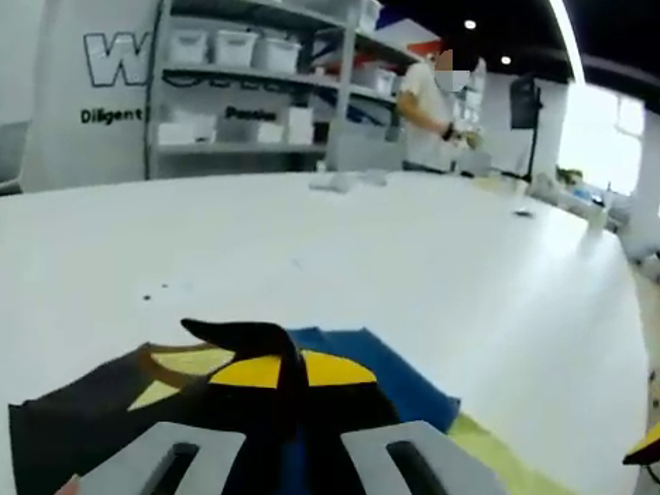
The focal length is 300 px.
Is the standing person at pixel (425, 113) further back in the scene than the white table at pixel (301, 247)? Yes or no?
yes
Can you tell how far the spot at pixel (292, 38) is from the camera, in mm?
2371 mm
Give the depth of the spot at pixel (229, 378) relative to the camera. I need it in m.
0.086 m
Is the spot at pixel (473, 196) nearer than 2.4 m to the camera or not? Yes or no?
yes
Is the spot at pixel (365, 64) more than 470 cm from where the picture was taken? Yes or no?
no
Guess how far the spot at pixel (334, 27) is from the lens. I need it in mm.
2071 mm
